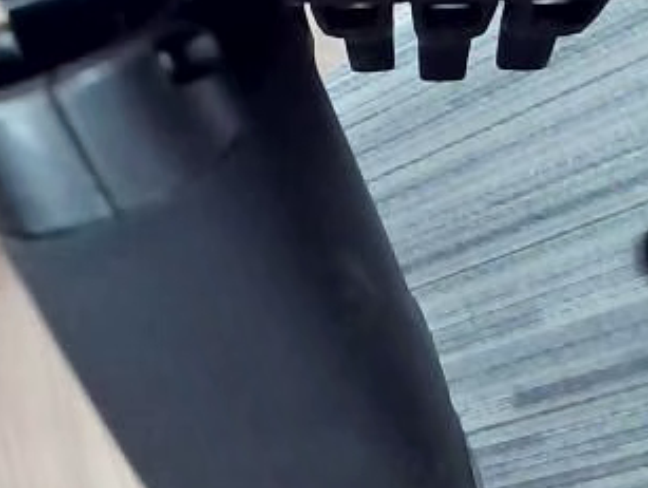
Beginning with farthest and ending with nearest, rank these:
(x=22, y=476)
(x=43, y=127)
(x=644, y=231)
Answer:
1. (x=22, y=476)
2. (x=644, y=231)
3. (x=43, y=127)

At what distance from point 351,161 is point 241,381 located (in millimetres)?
25

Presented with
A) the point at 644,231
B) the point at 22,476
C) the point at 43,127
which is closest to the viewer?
the point at 43,127

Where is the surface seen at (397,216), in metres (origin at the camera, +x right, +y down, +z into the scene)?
(0.075, -0.029, 0.644)

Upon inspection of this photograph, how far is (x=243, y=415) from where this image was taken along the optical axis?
6.3 centimetres

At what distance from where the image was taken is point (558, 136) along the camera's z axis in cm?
57.9

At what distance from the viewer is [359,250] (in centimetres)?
6.5

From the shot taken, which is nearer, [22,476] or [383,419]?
[383,419]

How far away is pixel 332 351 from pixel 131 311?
1.9 cm

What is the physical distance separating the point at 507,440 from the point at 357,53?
0.55 metres

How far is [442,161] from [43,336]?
0.45 m

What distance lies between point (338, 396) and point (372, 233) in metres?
0.02

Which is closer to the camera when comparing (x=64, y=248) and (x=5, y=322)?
(x=64, y=248)

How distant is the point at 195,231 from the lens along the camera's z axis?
5.5 centimetres

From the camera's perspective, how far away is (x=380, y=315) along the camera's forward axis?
0.222 ft

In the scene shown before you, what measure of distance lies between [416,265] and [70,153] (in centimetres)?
59.6

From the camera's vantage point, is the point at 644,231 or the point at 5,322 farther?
the point at 5,322

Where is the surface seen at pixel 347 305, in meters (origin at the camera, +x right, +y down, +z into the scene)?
(0.002, 0.006, 0.063)

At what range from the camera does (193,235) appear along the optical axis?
0.06m

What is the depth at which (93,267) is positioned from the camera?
55 mm

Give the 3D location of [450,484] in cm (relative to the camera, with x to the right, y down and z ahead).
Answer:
(1.5, 2.9, 8.1)

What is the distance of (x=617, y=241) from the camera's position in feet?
1.84

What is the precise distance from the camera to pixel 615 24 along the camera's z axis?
0.56 m
